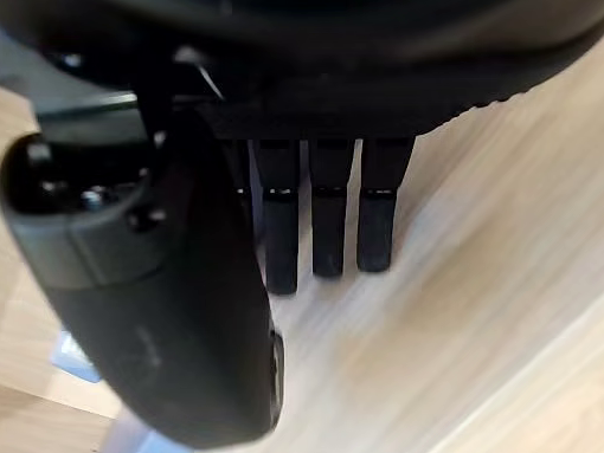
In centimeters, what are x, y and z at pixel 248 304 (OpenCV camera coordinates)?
(-1.0, 1.5, 6.9)

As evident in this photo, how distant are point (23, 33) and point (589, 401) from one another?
0.14m

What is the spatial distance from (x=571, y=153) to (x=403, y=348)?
77mm

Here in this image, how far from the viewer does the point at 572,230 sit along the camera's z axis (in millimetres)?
88

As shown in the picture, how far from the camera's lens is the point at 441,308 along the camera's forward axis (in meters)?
0.11

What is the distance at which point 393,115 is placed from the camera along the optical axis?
0.232 feet

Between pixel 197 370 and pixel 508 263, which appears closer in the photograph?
pixel 197 370

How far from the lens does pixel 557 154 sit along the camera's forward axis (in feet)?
0.33

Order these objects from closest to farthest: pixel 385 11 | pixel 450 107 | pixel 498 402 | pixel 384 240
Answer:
pixel 385 11 < pixel 450 107 < pixel 498 402 < pixel 384 240

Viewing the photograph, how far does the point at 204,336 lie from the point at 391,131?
0.193 ft

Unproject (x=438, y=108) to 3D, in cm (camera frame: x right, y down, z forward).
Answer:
(2.5, -2.2, 6.7)

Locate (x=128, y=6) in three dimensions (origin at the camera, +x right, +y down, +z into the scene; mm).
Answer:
(-21, -27, 46)

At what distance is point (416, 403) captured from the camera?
4.16 inches

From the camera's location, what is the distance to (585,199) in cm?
8.9

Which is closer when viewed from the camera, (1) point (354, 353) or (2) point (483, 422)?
(2) point (483, 422)

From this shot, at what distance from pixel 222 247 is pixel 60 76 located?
33 millimetres

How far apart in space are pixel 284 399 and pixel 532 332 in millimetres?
119

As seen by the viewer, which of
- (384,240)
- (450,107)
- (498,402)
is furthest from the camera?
(384,240)

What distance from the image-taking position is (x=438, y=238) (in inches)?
4.98

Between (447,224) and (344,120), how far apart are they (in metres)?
0.07

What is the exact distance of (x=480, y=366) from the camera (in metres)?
0.09

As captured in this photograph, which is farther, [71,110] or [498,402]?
[498,402]

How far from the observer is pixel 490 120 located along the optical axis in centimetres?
13.0
